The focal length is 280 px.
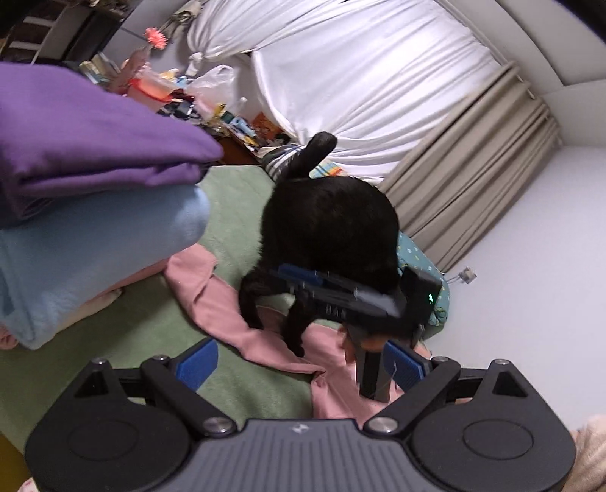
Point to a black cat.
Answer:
[329, 227]

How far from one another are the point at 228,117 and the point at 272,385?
1.38 m

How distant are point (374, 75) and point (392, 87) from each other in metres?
0.16

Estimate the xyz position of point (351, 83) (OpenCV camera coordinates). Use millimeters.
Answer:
(348, -1329, 1605)

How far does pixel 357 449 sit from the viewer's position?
0.05 m

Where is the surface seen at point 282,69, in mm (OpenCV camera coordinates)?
(-135, -1516, 1673)

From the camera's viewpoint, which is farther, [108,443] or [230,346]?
[230,346]

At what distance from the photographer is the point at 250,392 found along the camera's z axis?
0.36 m

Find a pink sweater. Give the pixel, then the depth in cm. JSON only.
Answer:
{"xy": [227, 314], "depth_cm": 44.6}

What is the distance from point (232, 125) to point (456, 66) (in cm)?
172.9

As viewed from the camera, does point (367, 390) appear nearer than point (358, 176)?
Yes

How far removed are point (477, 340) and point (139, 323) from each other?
153.8 centimetres

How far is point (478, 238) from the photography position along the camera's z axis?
1.89m

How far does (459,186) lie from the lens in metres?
1.73

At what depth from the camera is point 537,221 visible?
1402mm

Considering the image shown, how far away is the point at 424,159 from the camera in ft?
5.45

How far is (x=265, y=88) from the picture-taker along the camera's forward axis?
5.582 feet

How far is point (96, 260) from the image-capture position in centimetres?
17.9

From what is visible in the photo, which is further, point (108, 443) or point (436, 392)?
point (436, 392)
